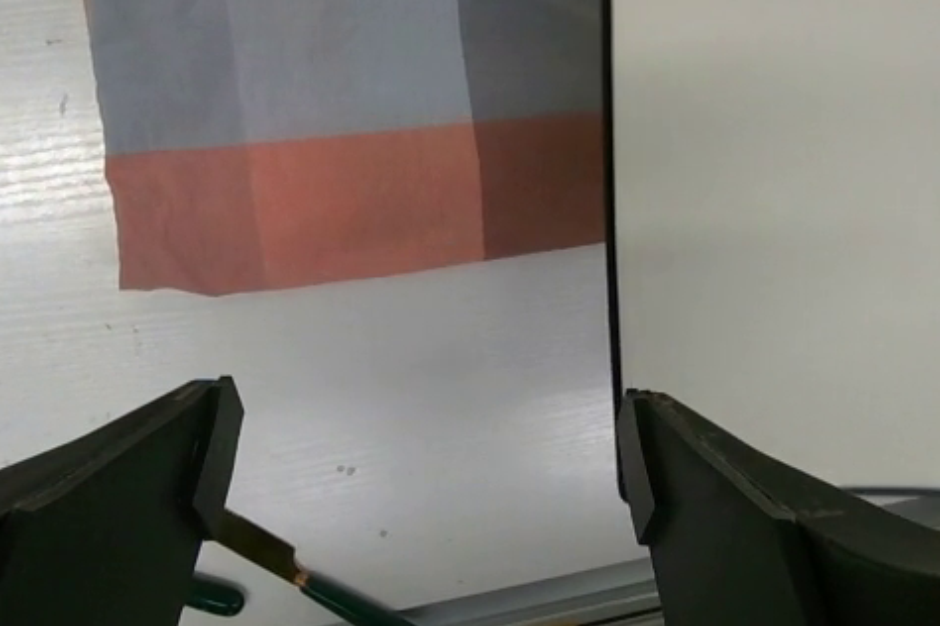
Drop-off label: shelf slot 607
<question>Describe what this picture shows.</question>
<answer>A dark two-fingered gripper is above a pale wood-grain surface with a grey and orange-red cloth, a flat cream panel with a black edge on the right, and green-handled utensils near the bottom left.</answer>
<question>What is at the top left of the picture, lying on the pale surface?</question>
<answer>It is a piece of cloth with grey and orange-red blocks of colour.</answer>
<question>What's the depth of the point at pixel column 853, row 151 in this frame (mm)? Return JSON.</question>
<answer>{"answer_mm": 211}</answer>
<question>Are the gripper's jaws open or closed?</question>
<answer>They are open.</answer>
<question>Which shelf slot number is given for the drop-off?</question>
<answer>Slot 607</answer>
